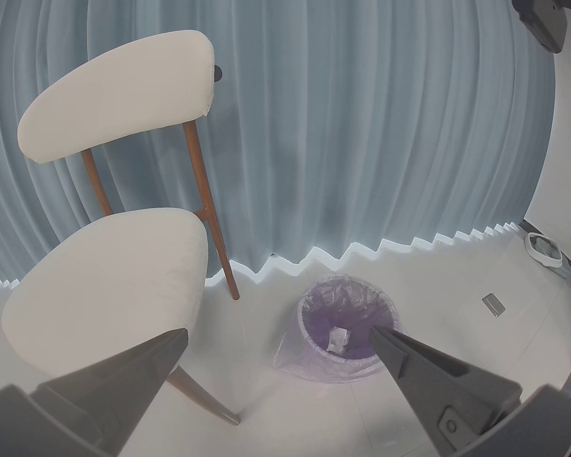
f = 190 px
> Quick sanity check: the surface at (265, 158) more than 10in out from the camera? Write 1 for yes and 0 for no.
1
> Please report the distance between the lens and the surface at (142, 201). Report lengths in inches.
about 21.4in
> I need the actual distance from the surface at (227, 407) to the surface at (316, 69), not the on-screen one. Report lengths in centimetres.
about 98.5cm
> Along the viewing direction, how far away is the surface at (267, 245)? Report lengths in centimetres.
about 81.6cm
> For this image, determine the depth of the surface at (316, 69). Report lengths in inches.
about 18.4in
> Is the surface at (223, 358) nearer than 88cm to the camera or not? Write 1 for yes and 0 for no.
1
